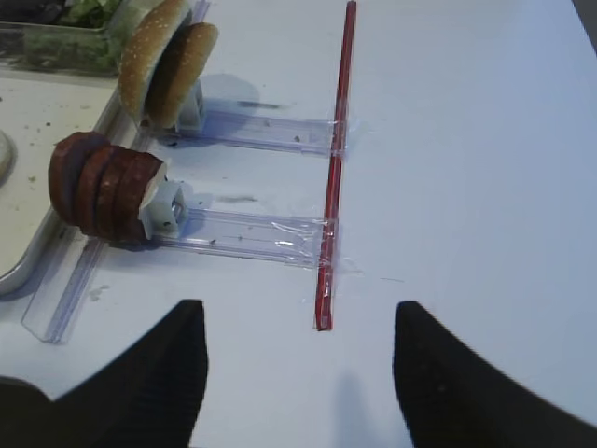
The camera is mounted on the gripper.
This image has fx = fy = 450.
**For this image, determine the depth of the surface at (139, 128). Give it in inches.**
15.8 in

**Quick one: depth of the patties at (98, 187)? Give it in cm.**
29.1 cm

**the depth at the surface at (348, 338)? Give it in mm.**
298 mm

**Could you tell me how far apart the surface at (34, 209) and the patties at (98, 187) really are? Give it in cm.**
9.1 cm

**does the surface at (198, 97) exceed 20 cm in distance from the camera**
yep

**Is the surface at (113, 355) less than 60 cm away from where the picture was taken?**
yep

